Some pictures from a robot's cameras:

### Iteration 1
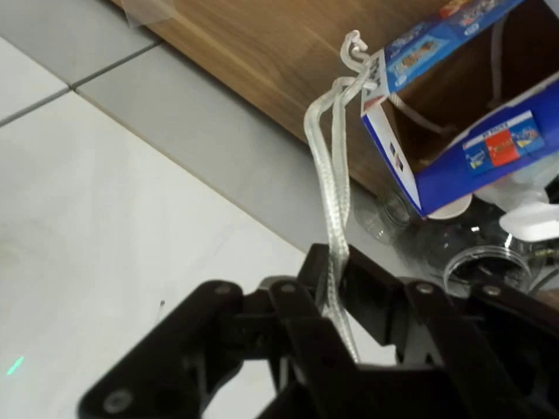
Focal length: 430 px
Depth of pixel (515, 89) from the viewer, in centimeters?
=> About 66.3 cm

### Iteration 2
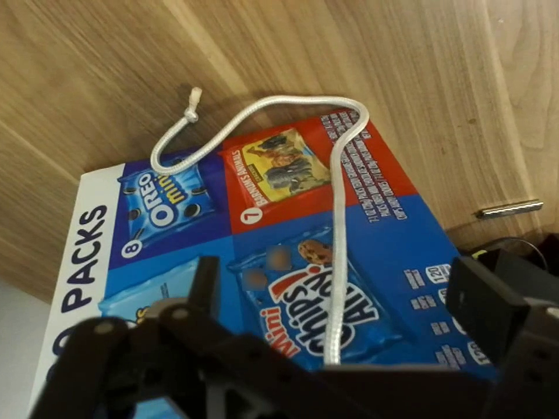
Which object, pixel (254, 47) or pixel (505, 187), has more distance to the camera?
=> Pixel (505, 187)
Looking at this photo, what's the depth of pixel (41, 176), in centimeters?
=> About 35.3 cm

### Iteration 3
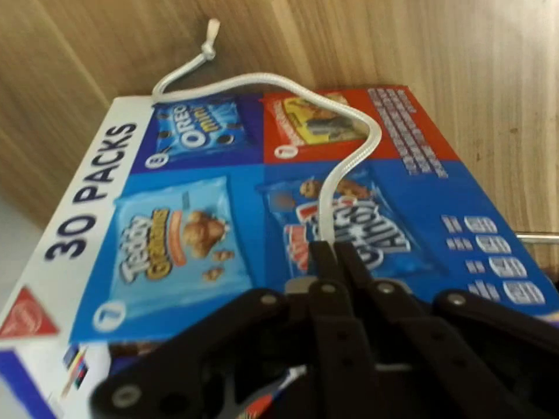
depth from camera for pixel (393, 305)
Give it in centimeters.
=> About 12.1 cm
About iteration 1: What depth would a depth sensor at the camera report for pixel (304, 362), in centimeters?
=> About 8.8 cm
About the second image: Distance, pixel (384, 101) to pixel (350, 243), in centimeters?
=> About 15.7 cm
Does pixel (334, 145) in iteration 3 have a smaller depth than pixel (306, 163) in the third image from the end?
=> Yes
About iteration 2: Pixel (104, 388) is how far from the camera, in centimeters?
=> About 8.6 cm
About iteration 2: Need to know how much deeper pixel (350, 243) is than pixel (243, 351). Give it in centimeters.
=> About 14.2 cm
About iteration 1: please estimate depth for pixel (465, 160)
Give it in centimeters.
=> About 54.1 cm
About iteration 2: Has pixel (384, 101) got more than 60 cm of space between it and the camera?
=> No
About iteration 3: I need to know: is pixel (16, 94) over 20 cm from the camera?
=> Yes
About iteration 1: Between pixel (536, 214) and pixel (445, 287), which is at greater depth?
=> Pixel (445, 287)
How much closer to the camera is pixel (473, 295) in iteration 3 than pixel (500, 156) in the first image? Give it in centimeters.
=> 38.3 cm
